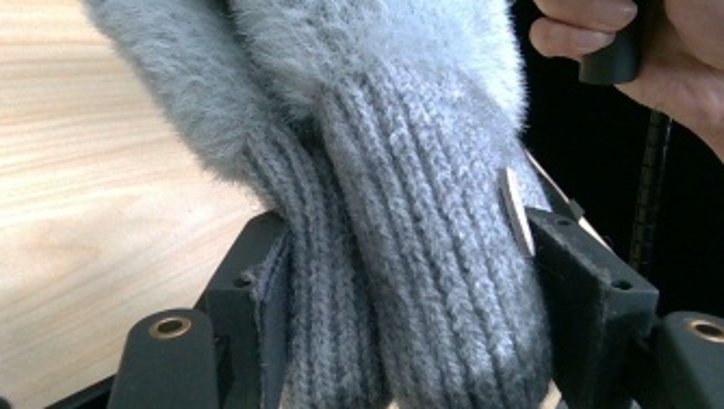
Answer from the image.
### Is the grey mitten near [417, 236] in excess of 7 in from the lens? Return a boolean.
false

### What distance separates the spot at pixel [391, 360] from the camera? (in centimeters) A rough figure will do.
That's 8 cm.

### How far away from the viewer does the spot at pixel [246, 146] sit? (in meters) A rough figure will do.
About 0.10 m from the camera.

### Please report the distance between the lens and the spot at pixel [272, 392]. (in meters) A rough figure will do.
I'd estimate 0.08 m.

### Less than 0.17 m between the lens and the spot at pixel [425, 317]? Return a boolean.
true

